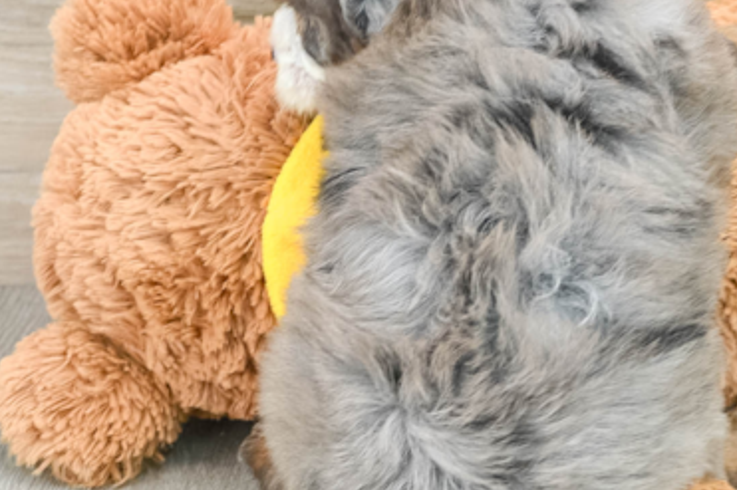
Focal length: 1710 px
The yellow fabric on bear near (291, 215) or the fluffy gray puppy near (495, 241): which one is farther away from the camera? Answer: The yellow fabric on bear
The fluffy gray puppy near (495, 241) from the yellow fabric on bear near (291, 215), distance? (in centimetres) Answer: 11cm
